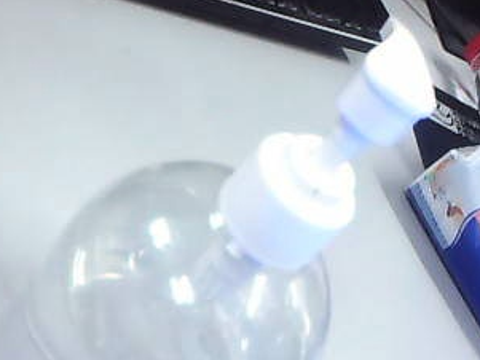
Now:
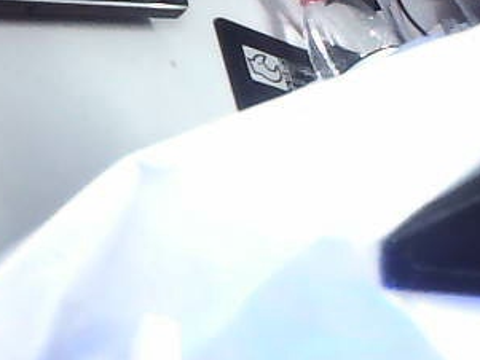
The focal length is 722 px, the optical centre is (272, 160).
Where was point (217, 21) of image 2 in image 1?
hidden
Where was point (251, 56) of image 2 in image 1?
hidden
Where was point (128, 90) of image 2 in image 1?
[330, 99]
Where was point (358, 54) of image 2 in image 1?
out of view
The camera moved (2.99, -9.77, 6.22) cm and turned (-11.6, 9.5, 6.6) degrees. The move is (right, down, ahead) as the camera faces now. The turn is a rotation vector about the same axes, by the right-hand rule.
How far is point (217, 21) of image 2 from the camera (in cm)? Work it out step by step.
In image 1: hidden, so can't triangulate
Depth ≈ 49.6 cm
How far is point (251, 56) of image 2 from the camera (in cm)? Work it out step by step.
In image 1: hidden, so can't triangulate
Depth ≈ 49.5 cm
